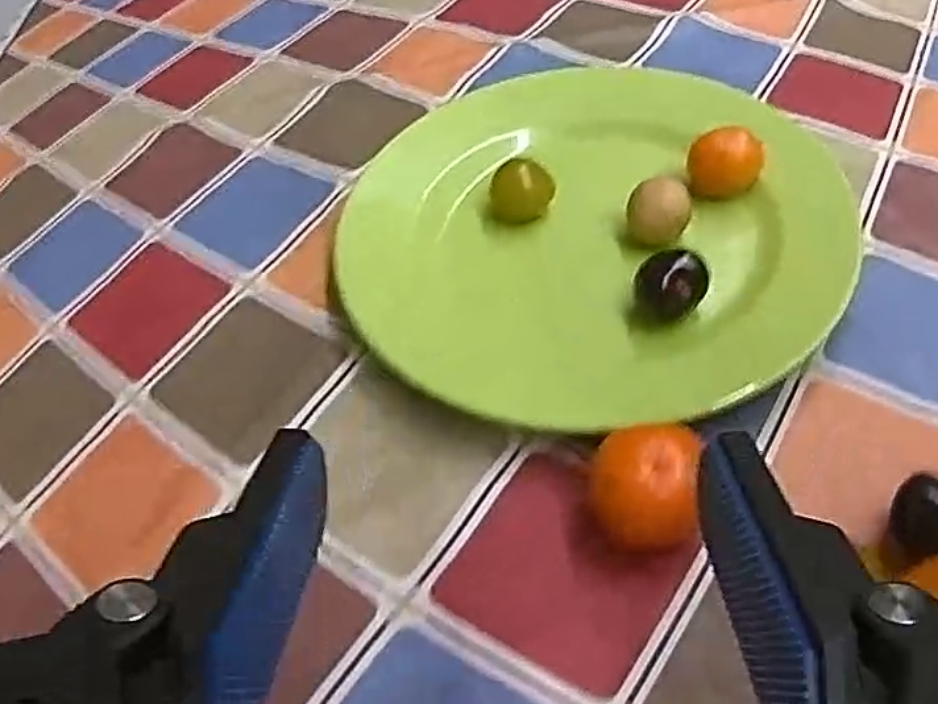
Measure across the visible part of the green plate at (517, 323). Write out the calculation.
Physical span ≈ 22.0 cm
Opposite edges: (335, 283), (856, 215)
Apparent span = sqrt((856 - 335)^2 + (283 - 215)^2) = 525 px
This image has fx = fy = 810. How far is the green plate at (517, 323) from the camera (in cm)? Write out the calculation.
Depth = focal length * physical span / apparent span = 810 * 22.0 / 525 = 33.9 cm
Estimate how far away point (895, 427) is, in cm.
26.8
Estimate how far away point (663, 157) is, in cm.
38.6
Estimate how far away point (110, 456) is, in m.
0.29
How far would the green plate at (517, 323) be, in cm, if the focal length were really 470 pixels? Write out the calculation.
Depth = focal length * physical span / apparent span = 470 * 22.0 / 525 = 19.7 cm
